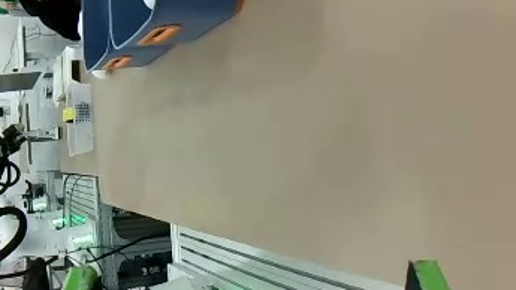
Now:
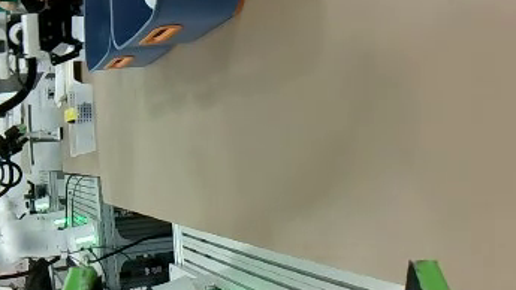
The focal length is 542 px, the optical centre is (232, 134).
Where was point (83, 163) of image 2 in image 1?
[80, 163]
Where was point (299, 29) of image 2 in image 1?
[298, 29]
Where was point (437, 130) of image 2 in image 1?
[436, 132]
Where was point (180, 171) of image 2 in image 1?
[178, 171]
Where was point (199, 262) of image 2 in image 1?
[197, 262]
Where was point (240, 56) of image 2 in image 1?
[238, 56]
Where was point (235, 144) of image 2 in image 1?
[234, 144]
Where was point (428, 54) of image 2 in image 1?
[427, 55]
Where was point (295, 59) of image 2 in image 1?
[294, 59]
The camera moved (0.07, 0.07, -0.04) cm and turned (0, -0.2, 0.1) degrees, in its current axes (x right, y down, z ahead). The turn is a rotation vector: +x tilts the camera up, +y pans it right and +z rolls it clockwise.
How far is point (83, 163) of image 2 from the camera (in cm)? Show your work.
In image 1: (80, 163)
Lens distortion: small
Without the rotation = (80, 163) rotated by (0, 0.2, -0.1) degrees = (82, 163)
Parallax in x = 82 - 83 = -1 px, too small to triangulate
Estimated depth ≈ 217.6 cm
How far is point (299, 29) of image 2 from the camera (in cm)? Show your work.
In image 1: (298, 29)
Lens distortion: small
Without the rotation = (298, 29) rotated by (0, 0.2, -0.1) degrees = (300, 29)
Parallax in x = 300 - 299 = 1 px, too small to triangulate
Estimated depth ≈ 45.4 cm
